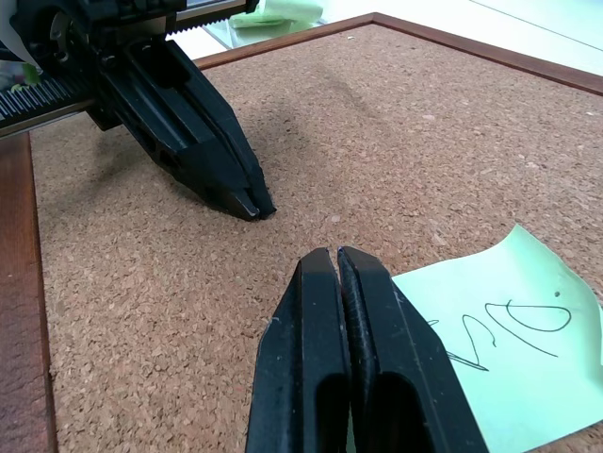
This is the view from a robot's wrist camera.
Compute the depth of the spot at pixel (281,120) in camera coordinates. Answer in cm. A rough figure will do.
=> 19 cm
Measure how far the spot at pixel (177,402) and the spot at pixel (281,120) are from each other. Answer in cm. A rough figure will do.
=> 14 cm
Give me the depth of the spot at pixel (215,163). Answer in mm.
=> 126 mm
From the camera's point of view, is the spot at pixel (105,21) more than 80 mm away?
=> Yep
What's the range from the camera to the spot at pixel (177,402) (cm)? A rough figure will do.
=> 9 cm
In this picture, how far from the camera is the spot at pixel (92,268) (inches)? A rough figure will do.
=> 5 in
